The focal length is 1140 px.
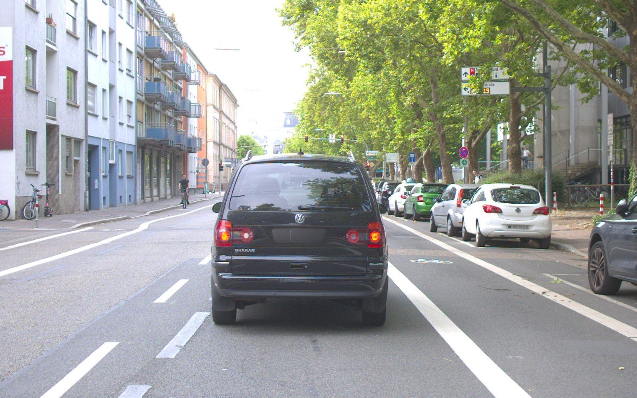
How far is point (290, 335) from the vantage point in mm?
10889

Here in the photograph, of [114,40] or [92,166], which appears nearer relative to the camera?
[92,166]

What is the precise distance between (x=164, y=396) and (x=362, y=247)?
9.90ft

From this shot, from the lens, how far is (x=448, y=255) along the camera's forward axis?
22678mm

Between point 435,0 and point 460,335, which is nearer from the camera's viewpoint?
point 460,335

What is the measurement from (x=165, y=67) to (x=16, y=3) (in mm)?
35749

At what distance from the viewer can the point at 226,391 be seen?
8.12 m

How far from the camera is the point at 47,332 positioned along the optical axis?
11101 mm

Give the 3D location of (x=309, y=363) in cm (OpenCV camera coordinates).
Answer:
(-5, 137, 925)

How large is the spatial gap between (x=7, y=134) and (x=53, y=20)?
584 centimetres

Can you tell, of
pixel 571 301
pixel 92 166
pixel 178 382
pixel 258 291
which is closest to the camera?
pixel 178 382

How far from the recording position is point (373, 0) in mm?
49101

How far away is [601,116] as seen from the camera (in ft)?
236

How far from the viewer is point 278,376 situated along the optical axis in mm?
8737

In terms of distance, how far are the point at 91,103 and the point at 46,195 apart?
10.7 metres

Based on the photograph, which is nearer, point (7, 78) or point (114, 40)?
point (7, 78)

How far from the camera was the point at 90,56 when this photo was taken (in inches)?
1908

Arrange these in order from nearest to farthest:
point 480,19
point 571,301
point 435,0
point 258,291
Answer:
1. point 258,291
2. point 571,301
3. point 435,0
4. point 480,19

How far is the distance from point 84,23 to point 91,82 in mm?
2508

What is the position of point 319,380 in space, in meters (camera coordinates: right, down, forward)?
(0.03, 1.38, 8.49)

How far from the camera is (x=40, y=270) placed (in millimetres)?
18257

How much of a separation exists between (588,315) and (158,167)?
202ft

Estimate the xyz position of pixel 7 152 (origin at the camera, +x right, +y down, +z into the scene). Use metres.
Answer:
(-10.21, -1.39, 37.58)
